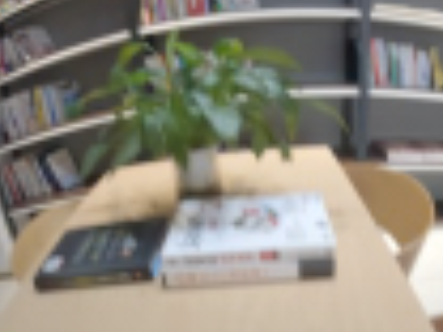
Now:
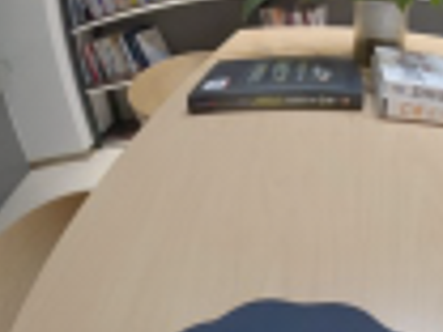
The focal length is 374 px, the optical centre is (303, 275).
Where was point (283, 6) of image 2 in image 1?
hidden
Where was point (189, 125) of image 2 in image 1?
[34, 303]
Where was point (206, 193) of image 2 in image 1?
out of view
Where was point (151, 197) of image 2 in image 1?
out of view
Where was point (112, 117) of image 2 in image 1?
hidden
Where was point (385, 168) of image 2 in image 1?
out of view
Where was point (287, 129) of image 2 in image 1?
[92, 310]
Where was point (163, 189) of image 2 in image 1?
out of view
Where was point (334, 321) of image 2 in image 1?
out of view
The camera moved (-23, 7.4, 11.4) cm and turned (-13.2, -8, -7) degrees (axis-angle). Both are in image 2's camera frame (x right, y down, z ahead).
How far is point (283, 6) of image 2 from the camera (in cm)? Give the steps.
Same point in image 1: hidden, so can't triangulate
Depth: about 158.4 cm
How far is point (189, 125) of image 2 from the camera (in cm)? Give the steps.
Same point in image 1: (34, 303)
Lens distortion: too large to triangulate
Depth: about 45.6 cm
